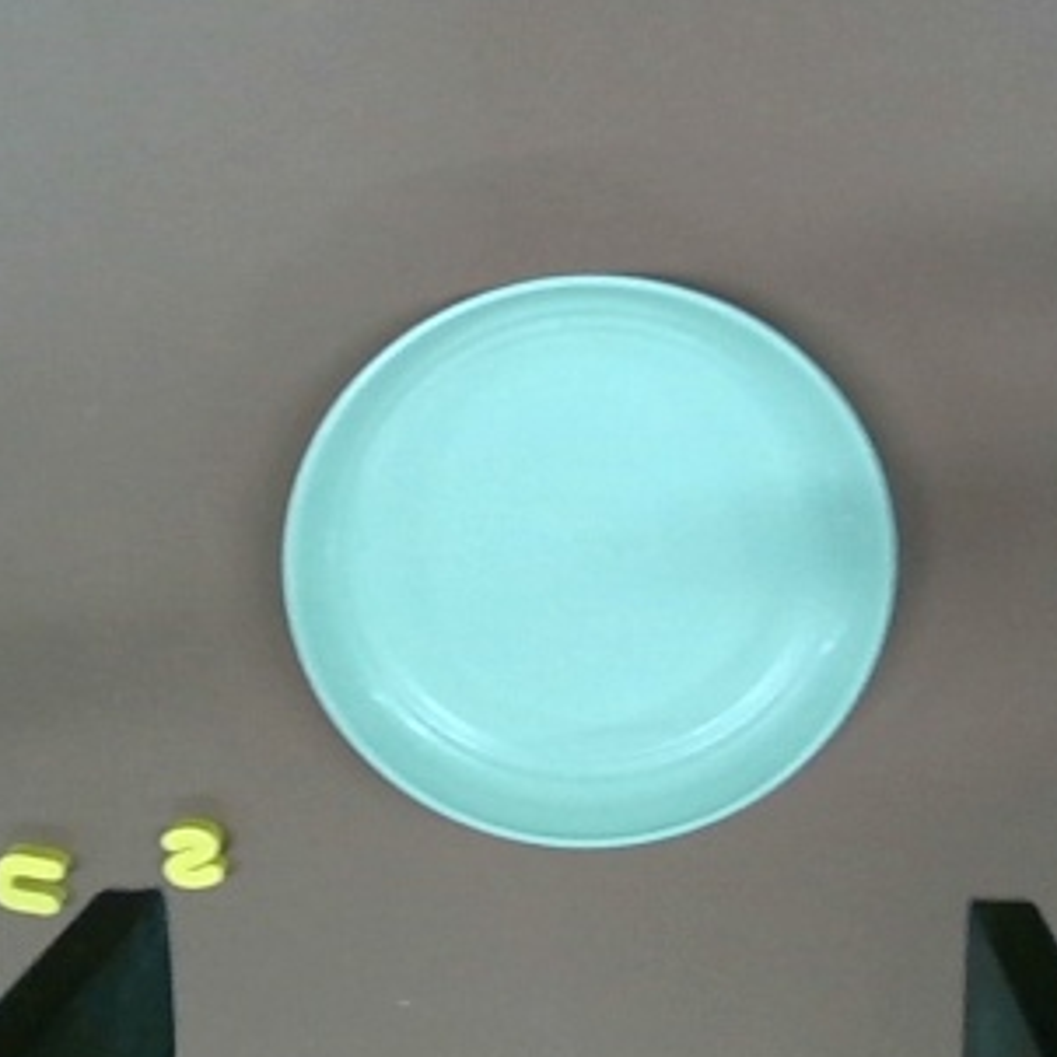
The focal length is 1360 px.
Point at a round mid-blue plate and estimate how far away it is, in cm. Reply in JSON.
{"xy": [586, 554], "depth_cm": 46.1}
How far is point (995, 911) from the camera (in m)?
0.142
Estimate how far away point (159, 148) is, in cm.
42.5
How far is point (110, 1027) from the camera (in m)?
0.134
